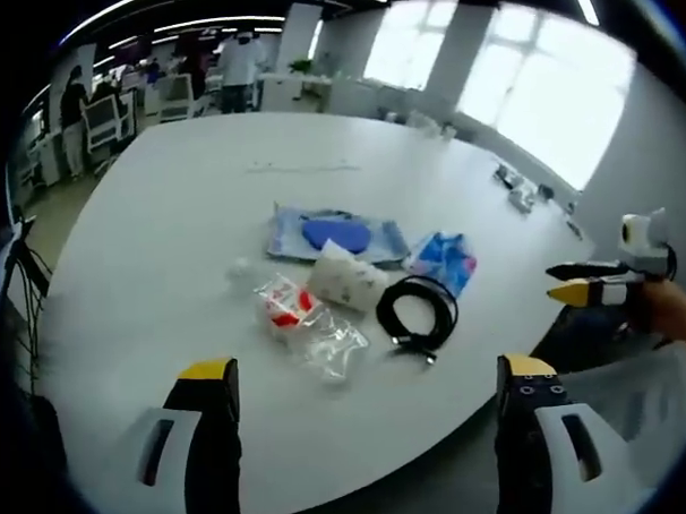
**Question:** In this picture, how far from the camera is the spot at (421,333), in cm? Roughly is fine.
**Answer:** The spot at (421,333) appears at a camera distance of 29 centimeters.

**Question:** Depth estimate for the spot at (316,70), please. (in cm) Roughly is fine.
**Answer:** The camera sees the spot at (316,70) at a depth of 406 centimeters.

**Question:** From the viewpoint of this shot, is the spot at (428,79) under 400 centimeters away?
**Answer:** yes

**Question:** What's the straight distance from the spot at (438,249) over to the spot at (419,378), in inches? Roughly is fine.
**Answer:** The distance separating the spot at (438,249) and the spot at (419,378) is roughly 9 inches.

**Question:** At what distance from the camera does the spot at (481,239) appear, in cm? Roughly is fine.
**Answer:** The spot at (481,239) has a depth from the camera of 50 centimeters.

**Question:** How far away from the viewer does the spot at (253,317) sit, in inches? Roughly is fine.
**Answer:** In camera coordinates, the spot at (253,317) has a depth of 10 inches.

